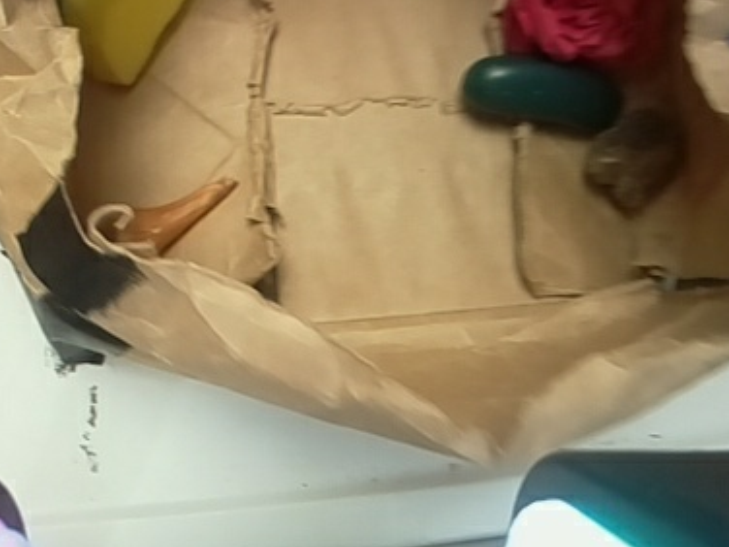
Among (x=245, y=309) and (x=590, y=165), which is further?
(x=590, y=165)

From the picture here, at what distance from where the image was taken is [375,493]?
267 mm

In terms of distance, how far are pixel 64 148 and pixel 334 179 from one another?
0.137 meters

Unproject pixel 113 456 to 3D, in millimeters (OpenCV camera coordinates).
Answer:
(-103, 77, 252)

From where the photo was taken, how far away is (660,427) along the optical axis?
0.288 meters

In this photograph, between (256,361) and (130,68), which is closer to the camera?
(256,361)

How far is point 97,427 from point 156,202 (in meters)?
0.098

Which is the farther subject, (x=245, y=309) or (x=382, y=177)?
(x=382, y=177)

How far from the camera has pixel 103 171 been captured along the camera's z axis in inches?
10.14

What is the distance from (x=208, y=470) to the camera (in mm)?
258

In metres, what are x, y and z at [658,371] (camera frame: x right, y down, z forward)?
(0.071, 0.024, 0.164)

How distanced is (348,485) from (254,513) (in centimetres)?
4.0

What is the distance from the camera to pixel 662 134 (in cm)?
26.8

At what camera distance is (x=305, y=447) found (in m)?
0.264

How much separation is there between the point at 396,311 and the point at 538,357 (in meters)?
0.057

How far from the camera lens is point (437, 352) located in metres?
0.266

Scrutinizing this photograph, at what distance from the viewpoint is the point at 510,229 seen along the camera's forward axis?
0.921 ft

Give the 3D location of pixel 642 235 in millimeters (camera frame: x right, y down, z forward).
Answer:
(113, -15, 279)

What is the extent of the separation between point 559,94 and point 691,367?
138 millimetres

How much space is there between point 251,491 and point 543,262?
0.503 ft

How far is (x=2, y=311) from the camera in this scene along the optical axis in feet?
0.818
